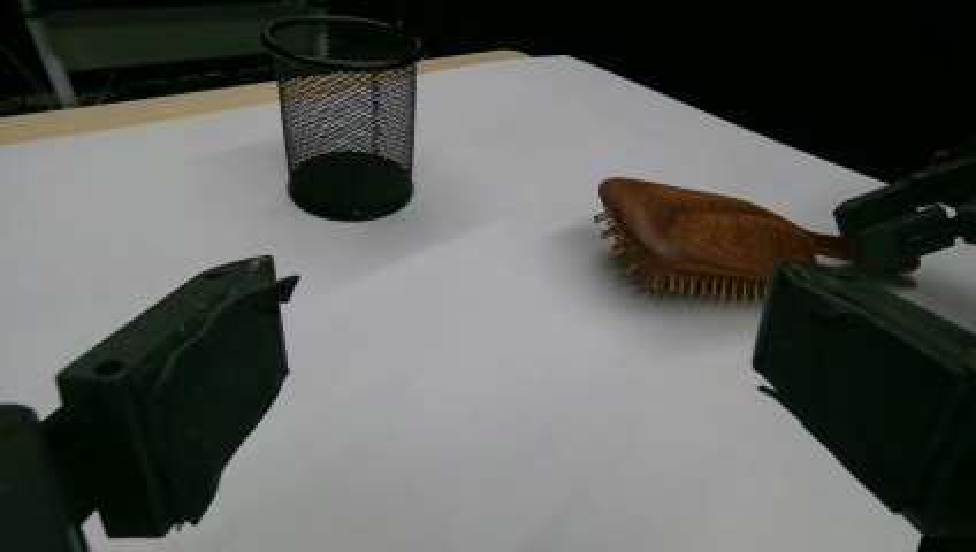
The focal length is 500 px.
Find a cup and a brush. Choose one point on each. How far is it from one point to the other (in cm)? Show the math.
Cup: at (346, 113), depth ≈ 27.0 cm
Brush: at (703, 231), depth ≈ 27.7 cm
Difference across the image ≈ 20.6 cm
Depth difference = 27.7 − 27.0 = 0.7 cm
Total distance = √(difference across the image² + depth difference²) = √(20.6² + 0.7²) = 20.6 cm
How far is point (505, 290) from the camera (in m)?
0.284
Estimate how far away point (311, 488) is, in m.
0.183
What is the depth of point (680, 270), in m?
0.270
